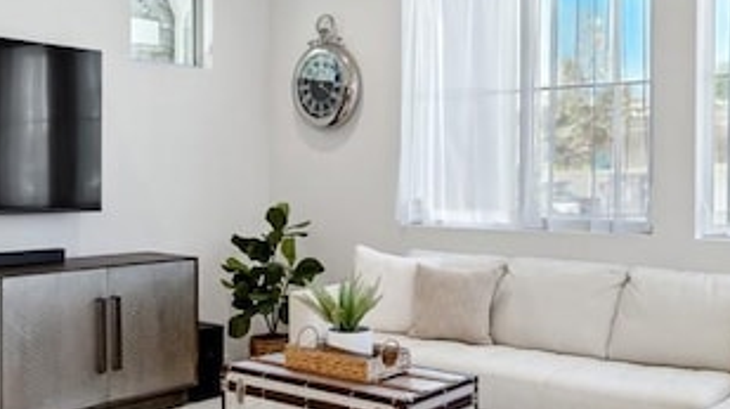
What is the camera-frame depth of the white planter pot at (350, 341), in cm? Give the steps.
Edges: (326, 335), (375, 344)
Physical size across the view ≈ 17.7 cm
Apparent size = √((375 - 326)² + (344 - 335)²) = 50 px
Focal length ≈ 870 px
Depth = focal length × physical size / apparent size = 870 × 17.7 / 50 = 308.0 cm
